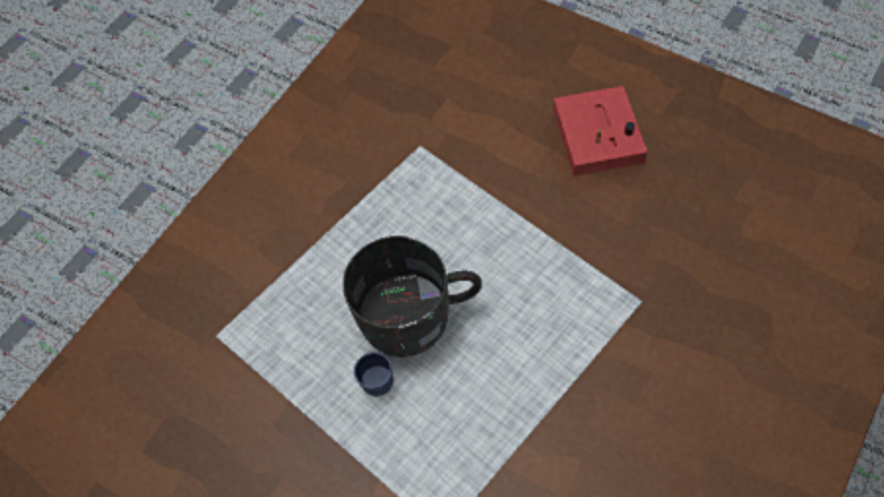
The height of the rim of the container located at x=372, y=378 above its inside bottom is 27 mm.
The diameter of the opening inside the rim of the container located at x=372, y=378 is 34 mm.
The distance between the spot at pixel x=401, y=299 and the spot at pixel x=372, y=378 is 89 mm.
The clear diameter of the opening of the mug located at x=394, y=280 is 96 mm.
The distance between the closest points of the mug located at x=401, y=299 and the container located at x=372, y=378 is 8 mm.
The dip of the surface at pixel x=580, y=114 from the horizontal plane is 0 degrees.
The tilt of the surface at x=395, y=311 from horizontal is 0 degrees.
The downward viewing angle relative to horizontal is 60 degrees.
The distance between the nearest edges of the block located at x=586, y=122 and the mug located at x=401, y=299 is 187 mm.
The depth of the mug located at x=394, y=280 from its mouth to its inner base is 72 mm.
